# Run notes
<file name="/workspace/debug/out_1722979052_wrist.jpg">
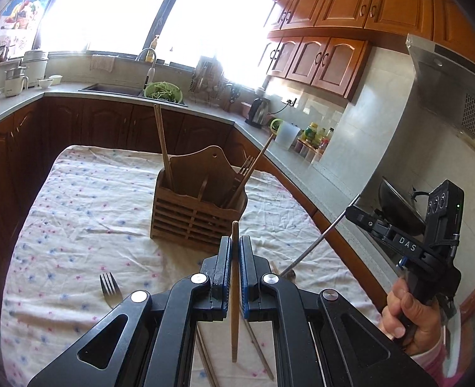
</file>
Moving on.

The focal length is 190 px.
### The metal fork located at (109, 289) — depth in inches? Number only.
8.6

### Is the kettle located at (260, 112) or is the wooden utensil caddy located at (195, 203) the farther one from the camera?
kettle

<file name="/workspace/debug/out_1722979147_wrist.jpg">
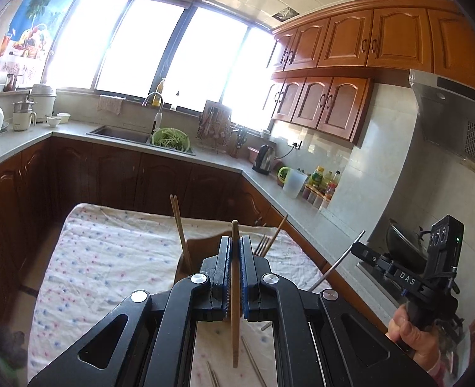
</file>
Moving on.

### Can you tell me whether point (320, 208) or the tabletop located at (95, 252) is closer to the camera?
tabletop located at (95, 252)

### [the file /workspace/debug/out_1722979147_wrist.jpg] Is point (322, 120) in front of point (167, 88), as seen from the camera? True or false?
True.

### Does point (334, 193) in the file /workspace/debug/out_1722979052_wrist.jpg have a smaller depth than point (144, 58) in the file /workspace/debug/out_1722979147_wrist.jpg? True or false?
True.

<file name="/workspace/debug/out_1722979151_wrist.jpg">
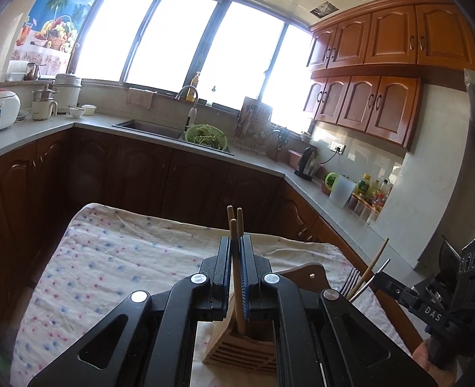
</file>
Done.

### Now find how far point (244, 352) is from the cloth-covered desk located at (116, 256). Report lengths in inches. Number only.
11.3

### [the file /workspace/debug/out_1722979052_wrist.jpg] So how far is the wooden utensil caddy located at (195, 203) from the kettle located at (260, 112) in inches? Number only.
52.9

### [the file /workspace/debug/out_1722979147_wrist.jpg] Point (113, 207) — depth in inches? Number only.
47.4

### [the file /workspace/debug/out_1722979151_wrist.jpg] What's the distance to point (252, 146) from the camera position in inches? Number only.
62.0

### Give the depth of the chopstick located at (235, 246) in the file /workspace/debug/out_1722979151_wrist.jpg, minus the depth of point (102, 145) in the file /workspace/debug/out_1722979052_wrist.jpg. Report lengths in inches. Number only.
-37.6

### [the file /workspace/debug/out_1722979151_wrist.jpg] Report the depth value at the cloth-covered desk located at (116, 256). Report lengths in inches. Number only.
12.2

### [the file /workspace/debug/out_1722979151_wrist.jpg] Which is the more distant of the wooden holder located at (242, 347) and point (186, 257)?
point (186, 257)

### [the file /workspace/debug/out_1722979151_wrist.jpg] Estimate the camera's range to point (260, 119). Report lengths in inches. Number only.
57.9

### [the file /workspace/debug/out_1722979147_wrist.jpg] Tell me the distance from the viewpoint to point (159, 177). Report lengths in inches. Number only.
49.1

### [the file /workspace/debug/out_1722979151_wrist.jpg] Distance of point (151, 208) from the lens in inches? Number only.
47.4

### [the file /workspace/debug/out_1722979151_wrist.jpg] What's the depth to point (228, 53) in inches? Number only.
59.1

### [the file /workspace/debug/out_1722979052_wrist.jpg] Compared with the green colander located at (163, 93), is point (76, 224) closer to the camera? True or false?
True.

